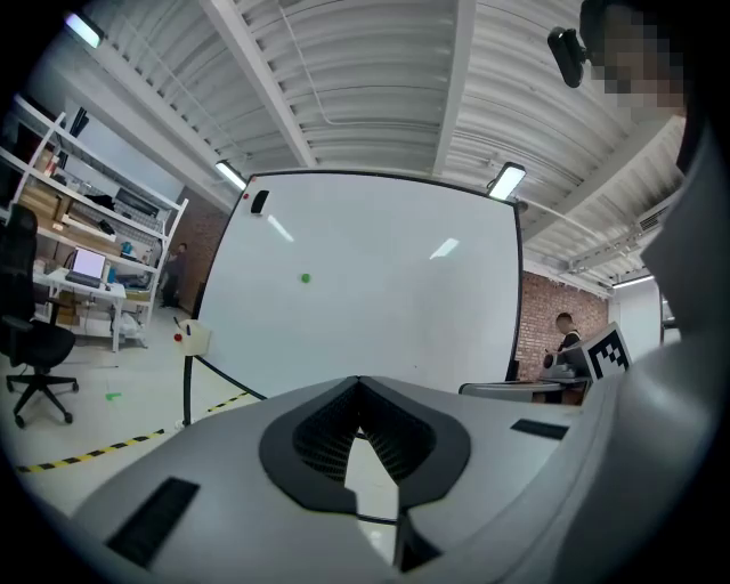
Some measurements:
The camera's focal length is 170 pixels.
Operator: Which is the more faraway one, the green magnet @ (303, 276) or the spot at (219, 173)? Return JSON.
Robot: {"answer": "spot at (219, 173)"}
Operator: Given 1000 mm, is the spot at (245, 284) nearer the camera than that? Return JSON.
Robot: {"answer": true}
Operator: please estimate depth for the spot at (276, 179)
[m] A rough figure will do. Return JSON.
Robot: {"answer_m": 0.67}
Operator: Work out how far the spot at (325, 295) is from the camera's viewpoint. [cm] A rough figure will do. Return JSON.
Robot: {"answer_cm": 53}
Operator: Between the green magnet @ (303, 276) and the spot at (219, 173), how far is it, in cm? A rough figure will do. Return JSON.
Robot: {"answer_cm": 325}
